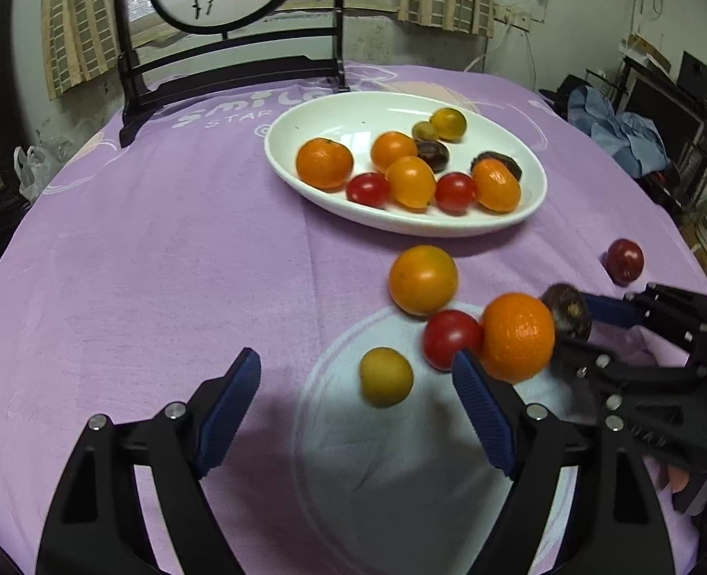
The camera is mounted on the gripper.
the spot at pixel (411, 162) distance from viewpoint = 7.6 inches
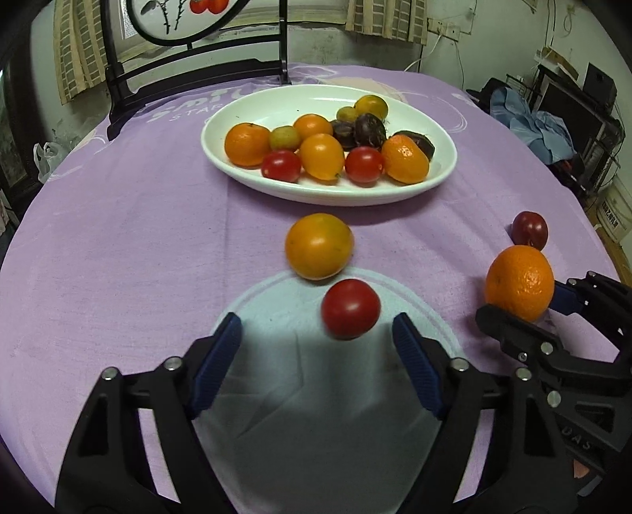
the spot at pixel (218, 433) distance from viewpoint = 3.5 inches
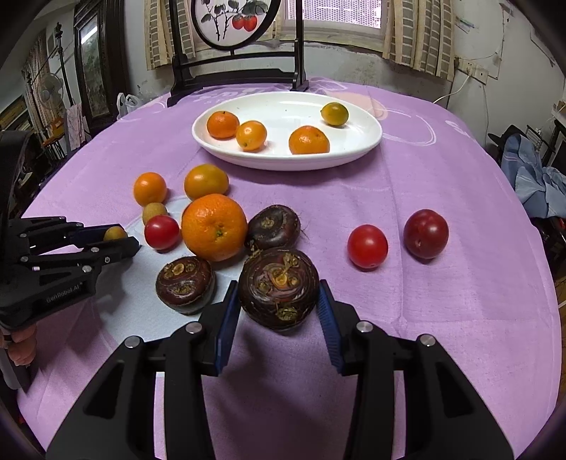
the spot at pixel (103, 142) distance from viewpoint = 13.1 inches
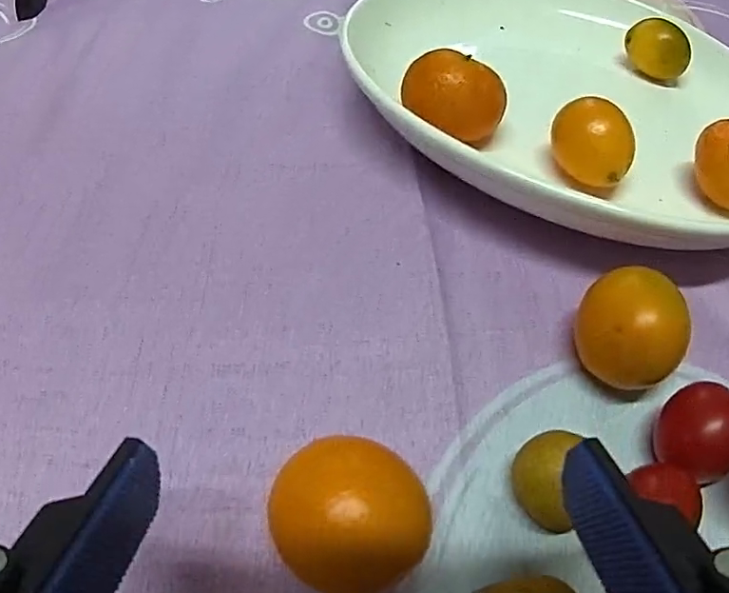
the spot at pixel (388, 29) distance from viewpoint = 11.6 inches
